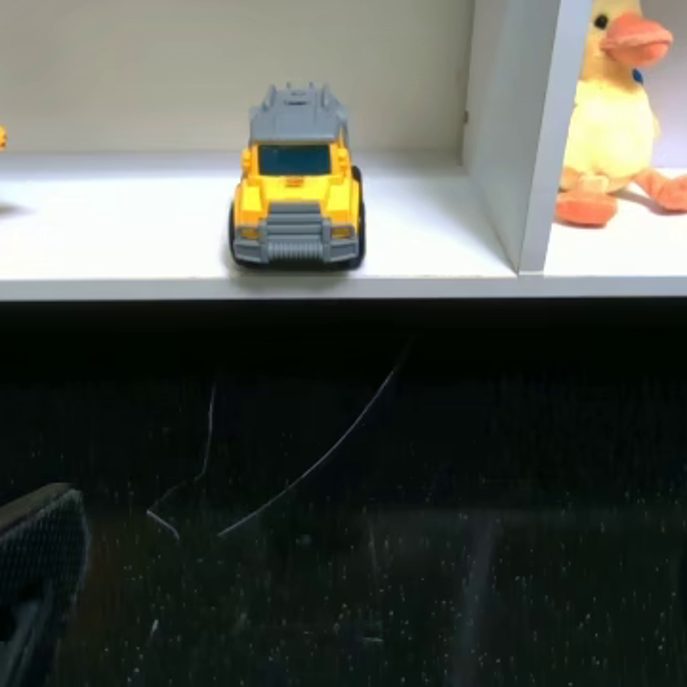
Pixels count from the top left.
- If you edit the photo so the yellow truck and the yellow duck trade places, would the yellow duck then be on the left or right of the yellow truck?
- left
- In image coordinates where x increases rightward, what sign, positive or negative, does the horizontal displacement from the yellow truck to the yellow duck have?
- positive
